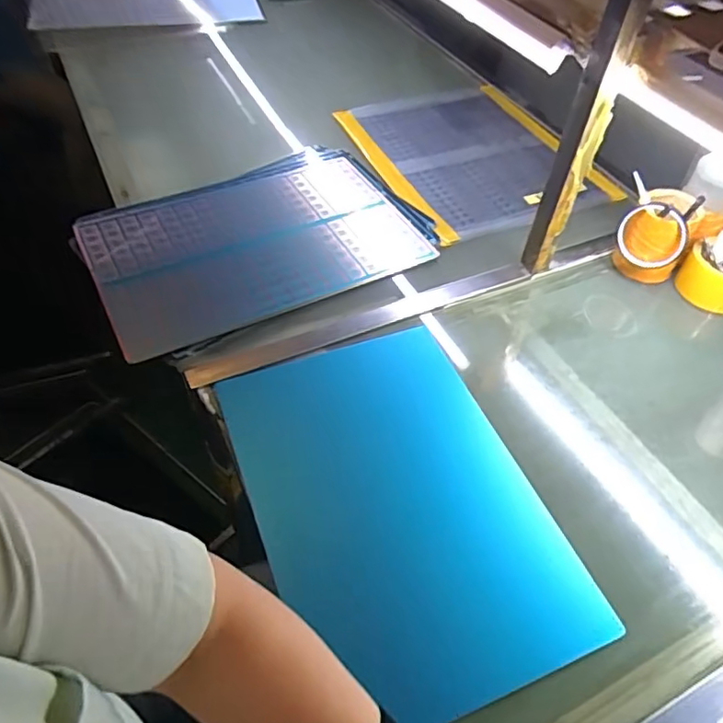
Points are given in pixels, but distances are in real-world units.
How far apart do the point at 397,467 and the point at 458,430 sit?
78mm

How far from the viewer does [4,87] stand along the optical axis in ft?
4.124

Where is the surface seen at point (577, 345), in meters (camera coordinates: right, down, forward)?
(0.276, -0.021, 0.737)

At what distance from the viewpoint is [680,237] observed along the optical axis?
2.468ft

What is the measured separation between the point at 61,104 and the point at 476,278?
111.2cm

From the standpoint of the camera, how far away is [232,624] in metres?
0.336

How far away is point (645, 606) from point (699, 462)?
7.37 inches

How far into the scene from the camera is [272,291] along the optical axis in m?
0.738

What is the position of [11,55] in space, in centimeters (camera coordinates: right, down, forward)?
(-74.7, -65.2, 122.5)

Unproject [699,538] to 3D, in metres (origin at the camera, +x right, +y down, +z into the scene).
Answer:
(0.336, 0.176, 0.571)

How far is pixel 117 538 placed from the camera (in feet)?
0.952

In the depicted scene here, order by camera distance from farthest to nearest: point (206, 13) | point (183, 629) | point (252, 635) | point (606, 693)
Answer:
point (206, 13)
point (606, 693)
point (252, 635)
point (183, 629)

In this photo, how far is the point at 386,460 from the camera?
25.05 inches

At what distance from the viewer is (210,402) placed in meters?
0.640

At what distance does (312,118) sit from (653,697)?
65.27 inches

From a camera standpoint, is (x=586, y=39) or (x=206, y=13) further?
(x=206, y=13)

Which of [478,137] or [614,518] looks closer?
[614,518]

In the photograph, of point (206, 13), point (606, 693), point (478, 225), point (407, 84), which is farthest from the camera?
point (407, 84)

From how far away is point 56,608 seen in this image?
26.0 cm

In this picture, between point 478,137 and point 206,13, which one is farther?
point 206,13

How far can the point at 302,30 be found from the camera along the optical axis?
1369 millimetres

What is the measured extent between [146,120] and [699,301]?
1085 mm
